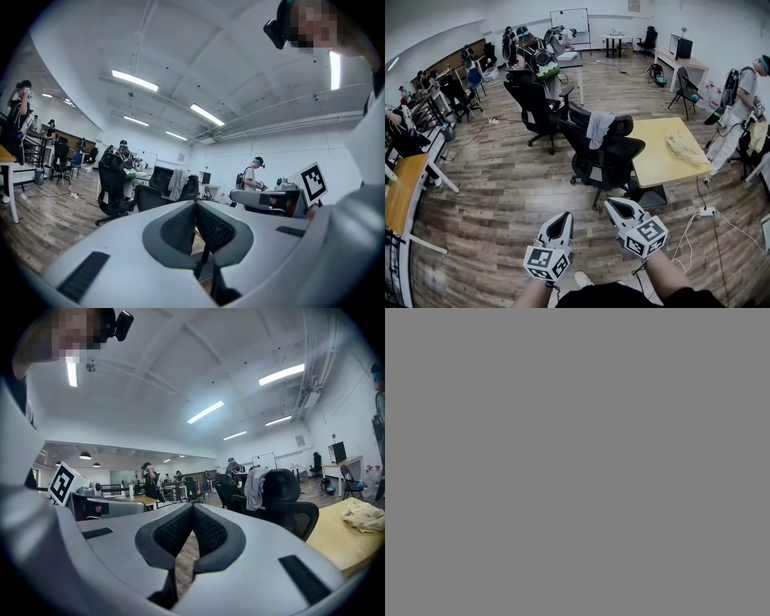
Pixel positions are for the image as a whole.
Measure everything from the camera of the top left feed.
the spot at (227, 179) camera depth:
3.65 m
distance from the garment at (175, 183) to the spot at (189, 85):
3.16 m
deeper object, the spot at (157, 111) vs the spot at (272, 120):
the spot at (157, 111)
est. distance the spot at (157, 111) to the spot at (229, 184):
4.64 m
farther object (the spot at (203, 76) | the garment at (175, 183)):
the spot at (203, 76)
